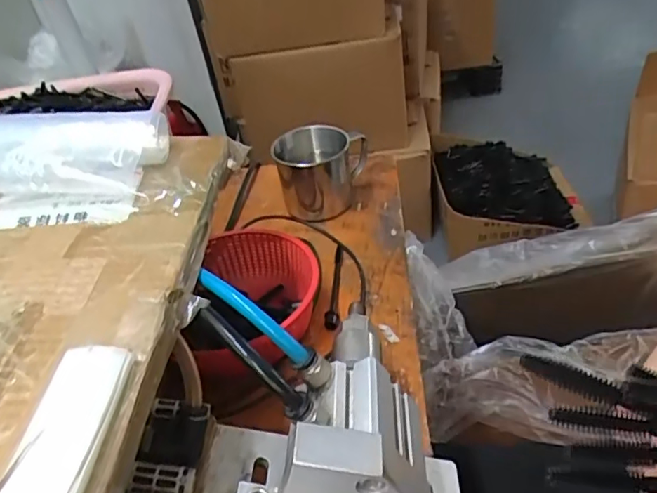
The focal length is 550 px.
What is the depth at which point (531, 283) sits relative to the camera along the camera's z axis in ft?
2.904

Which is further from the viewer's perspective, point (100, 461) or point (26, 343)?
point (26, 343)

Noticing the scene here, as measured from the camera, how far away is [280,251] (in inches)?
18.27

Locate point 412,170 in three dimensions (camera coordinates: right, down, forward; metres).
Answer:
(0.230, -0.209, 1.506)

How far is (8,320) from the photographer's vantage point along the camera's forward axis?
250 mm

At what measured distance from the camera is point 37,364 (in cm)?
22.6

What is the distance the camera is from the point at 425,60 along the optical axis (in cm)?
199.4

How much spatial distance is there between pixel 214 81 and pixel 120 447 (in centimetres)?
177.7

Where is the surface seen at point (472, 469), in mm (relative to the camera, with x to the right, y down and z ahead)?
(134, 208, 514)

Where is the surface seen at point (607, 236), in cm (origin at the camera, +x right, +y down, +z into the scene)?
(48.2, -1.8, 94.8)

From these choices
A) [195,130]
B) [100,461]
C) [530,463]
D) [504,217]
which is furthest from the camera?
[195,130]

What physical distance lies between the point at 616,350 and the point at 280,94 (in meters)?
1.009

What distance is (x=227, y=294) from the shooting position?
0.894 ft

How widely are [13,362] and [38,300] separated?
38 millimetres

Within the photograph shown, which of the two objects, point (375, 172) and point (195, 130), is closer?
point (375, 172)

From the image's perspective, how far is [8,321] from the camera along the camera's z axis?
25.0 centimetres

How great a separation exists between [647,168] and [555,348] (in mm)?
714

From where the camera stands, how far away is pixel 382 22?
1.337 metres

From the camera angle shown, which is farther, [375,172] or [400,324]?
[375,172]

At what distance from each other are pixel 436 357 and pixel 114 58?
1361 mm

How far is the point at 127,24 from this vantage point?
1619 mm

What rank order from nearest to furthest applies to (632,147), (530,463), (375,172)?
(530,463) < (375,172) < (632,147)

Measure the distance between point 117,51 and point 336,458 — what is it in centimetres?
164.3
